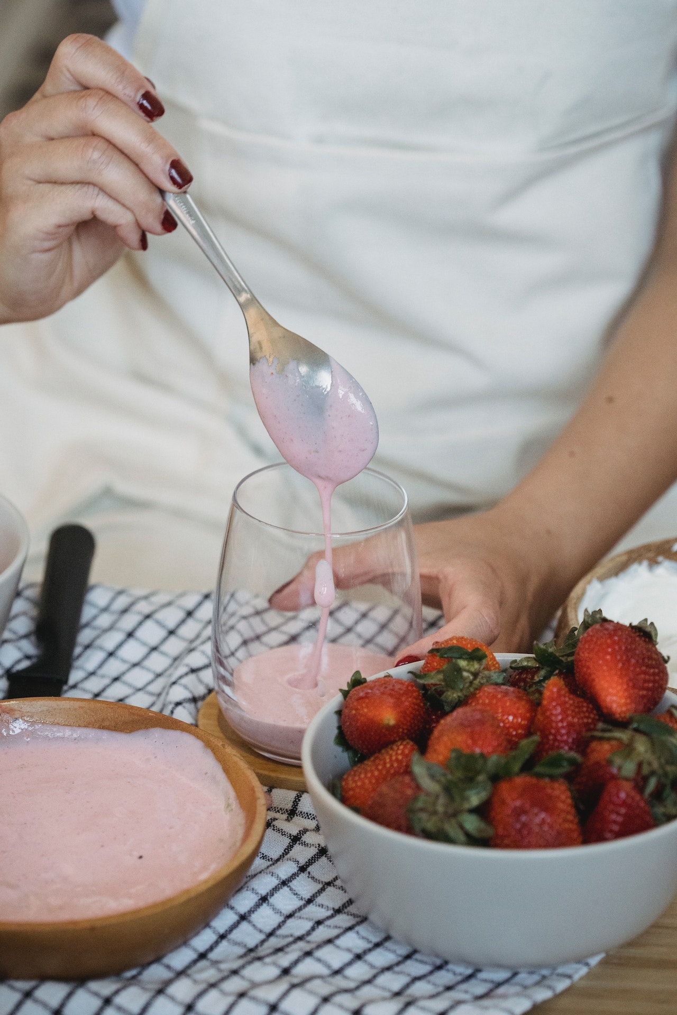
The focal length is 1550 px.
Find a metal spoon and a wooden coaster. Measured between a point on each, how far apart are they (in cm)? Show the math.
Metal spoon: at (252, 308), depth ≈ 62.1 cm
Wooden coaster: at (248, 752), depth ≈ 60.9 cm
Offset in the image plane ≈ 17.6 cm
Depth offset = 62.1 - 60.9 = 1.2 cm
Total distance = √(offset in the image plane² + depth offset²) = √(17.6² + 1.2²) = 17.6 cm
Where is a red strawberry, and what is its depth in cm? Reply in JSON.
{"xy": [620, 669], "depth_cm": 50.0}
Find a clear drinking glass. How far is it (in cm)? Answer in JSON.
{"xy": [279, 562], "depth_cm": 60.5}
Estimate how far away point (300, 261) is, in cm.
80.4
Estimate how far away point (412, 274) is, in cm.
79.7
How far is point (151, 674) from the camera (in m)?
0.663
